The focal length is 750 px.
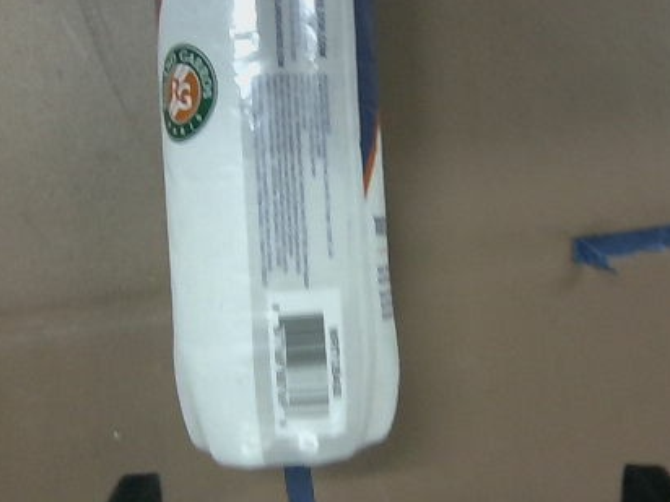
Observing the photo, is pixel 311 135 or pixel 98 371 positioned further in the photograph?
pixel 98 371

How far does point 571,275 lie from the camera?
0.298 m

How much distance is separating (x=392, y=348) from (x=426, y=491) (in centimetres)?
8.7

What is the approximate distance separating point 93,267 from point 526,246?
169 millimetres

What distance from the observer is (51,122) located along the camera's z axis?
11.42 inches

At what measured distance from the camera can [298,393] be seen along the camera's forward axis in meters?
0.224

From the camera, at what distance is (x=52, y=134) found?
0.290 metres

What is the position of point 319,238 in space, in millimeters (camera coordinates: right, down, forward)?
(-5, -4, 222)

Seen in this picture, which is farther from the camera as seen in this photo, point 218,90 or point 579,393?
point 579,393

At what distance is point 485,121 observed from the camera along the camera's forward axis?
0.296 m

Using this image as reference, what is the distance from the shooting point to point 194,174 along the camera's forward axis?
8.83 inches

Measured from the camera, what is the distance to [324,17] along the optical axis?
0.220 meters

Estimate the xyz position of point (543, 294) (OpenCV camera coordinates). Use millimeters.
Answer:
(83, 17, 298)

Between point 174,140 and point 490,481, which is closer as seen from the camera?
point 174,140

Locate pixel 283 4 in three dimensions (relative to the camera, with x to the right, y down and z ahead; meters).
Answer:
(-0.015, -0.073, 0.218)

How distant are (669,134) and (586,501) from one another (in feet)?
0.490

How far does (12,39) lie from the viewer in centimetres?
28.9

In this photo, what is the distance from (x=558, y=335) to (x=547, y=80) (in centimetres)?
10.1

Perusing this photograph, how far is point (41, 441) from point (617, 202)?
243mm

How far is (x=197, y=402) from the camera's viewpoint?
0.760 ft

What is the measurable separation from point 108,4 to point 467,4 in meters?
0.142
